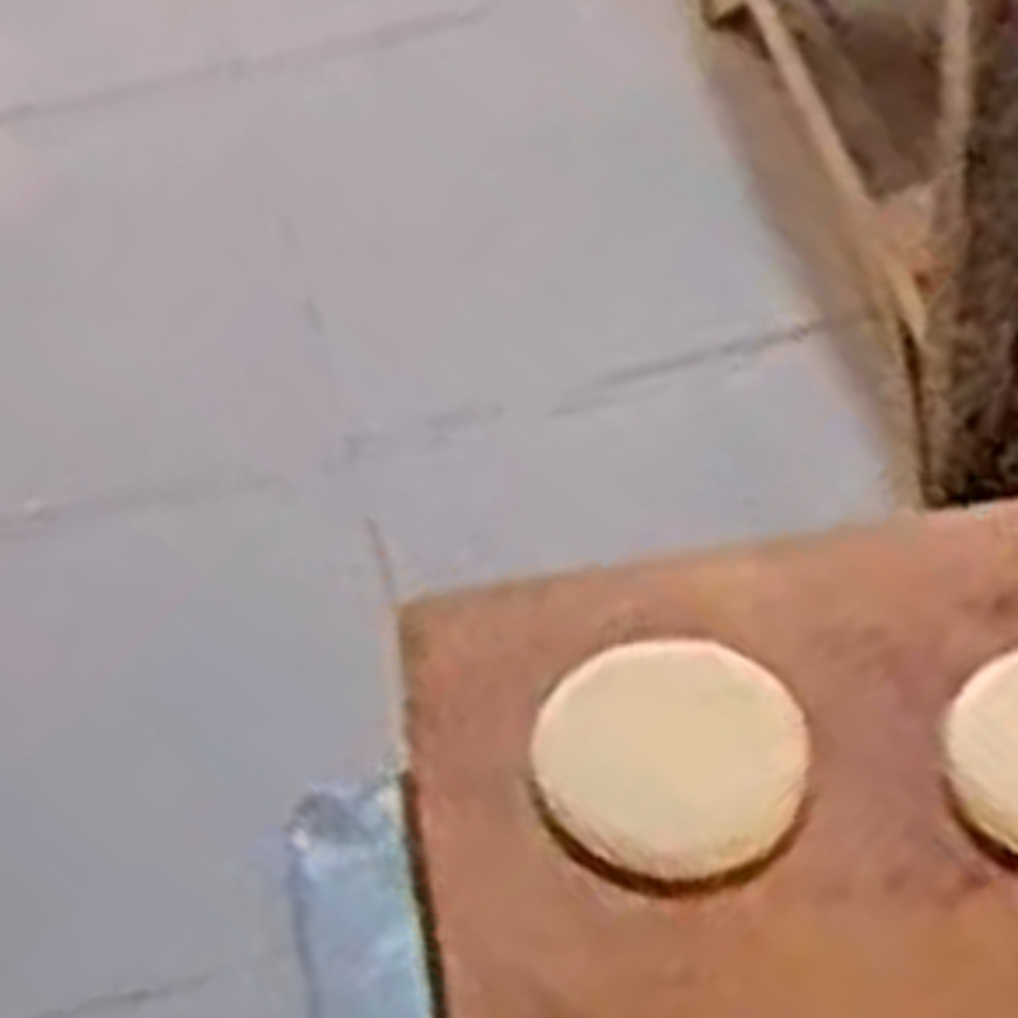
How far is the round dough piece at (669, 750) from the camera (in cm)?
67.7
